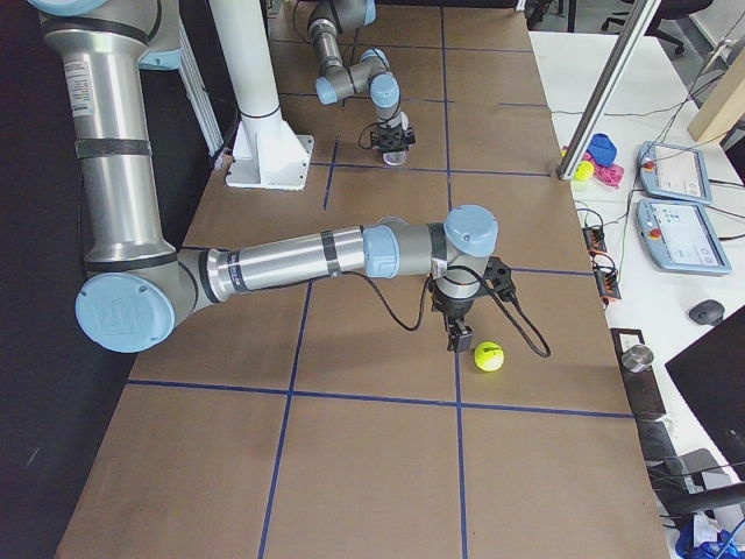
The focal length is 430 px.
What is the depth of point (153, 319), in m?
0.57
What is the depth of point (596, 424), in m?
0.98
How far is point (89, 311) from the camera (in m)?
0.56
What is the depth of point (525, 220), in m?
1.34
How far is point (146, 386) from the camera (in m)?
1.03
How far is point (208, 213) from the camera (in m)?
1.35
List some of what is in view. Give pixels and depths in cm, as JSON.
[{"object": "pink cloth", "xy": [614, 174], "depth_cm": 158.0}, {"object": "yellow tennis ball on cloth", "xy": [584, 170], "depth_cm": 155.1}, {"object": "aluminium frame post", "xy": [601, 104], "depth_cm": 120.2}, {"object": "black computer monitor", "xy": [709, 374], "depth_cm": 89.1}, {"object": "black computer mouse", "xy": [709, 312], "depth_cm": 122.8}, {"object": "blue cloth", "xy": [602, 149], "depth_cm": 164.7}]
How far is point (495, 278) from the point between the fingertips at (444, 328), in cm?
17.7
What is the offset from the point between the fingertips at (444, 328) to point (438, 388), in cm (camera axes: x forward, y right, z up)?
16.1, 1.3, -16.3
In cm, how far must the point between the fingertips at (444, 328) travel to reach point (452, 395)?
23.8
